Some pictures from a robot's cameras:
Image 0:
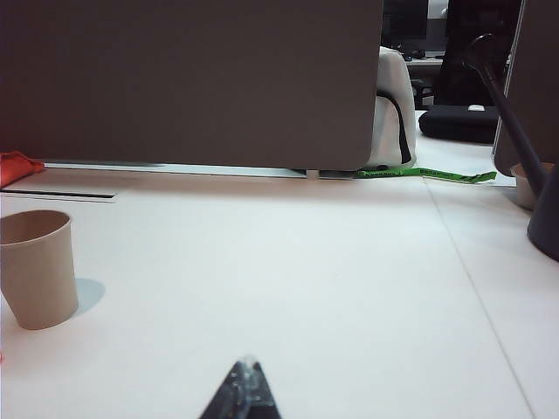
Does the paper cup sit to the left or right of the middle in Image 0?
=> Left.
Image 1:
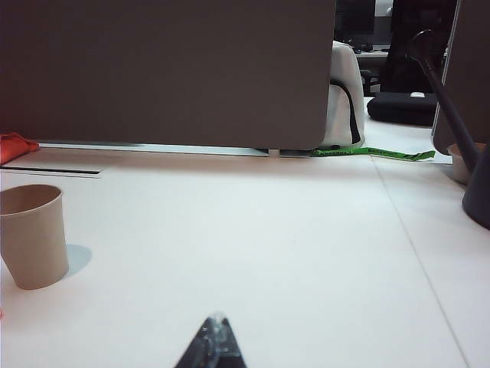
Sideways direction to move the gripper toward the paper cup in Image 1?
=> Left.
